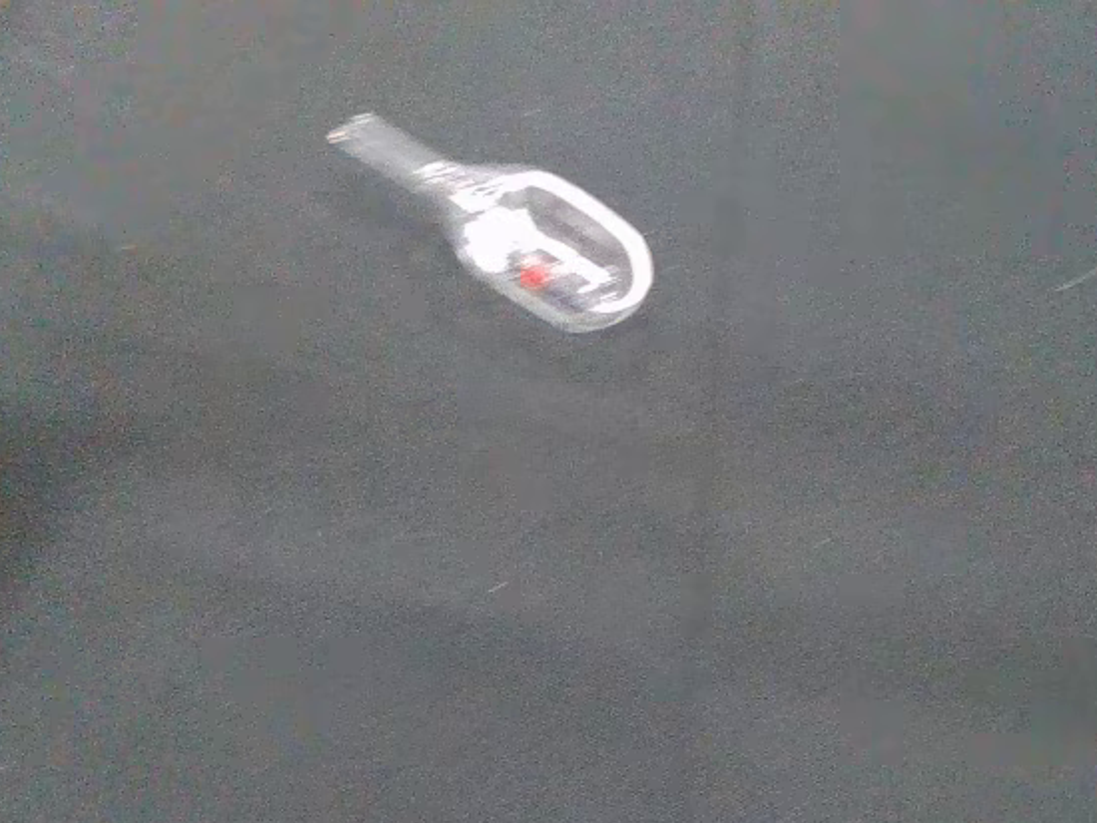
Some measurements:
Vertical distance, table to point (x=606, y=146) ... 0.0 centimetres
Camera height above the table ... 29.1 centimetres
